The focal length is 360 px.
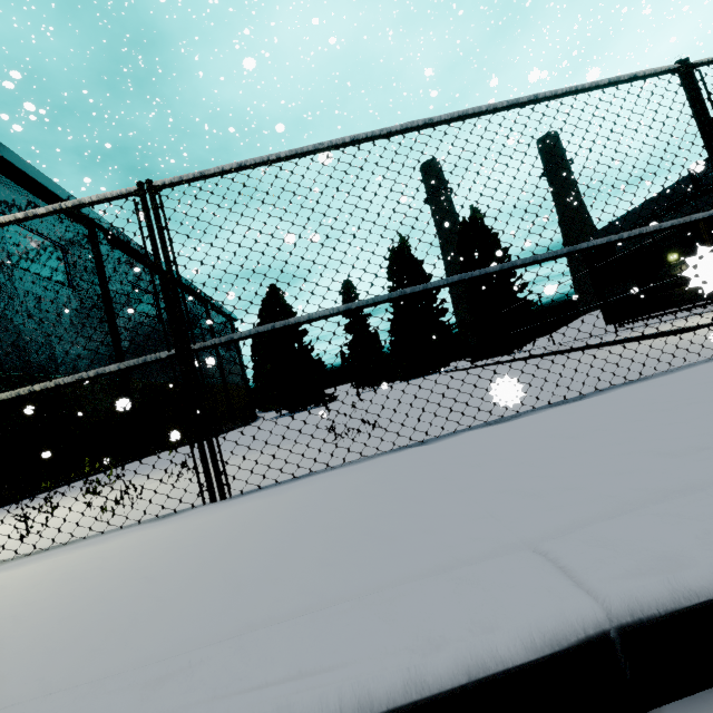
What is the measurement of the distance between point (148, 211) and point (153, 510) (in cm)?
287

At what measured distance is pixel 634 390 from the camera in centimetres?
301

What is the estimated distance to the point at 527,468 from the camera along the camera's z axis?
187cm

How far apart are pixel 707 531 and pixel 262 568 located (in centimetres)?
152

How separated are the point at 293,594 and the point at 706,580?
45.9 inches

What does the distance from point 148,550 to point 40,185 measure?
24348 millimetres

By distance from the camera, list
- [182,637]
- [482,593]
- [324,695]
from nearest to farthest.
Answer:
[324,695], [482,593], [182,637]

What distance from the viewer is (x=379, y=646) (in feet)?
2.81

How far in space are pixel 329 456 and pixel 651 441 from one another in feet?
9.15

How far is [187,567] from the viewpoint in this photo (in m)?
1.80

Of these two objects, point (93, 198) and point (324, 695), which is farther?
point (93, 198)

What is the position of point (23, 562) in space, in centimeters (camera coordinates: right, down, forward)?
(-264, 163, 283)

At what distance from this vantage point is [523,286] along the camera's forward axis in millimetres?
28422

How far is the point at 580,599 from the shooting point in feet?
2.76

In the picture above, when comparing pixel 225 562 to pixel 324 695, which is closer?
pixel 324 695

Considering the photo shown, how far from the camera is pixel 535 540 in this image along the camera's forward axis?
1189 mm

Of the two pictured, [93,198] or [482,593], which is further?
[93,198]

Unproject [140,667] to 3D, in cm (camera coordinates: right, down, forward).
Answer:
(-62, 89, 102)

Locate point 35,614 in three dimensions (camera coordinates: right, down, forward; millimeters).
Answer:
(-1543, 1238, 1711)

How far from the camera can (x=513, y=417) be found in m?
3.25

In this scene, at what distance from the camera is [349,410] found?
13531 millimetres

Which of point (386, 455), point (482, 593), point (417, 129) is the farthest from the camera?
point (417, 129)

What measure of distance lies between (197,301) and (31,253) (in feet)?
76.4
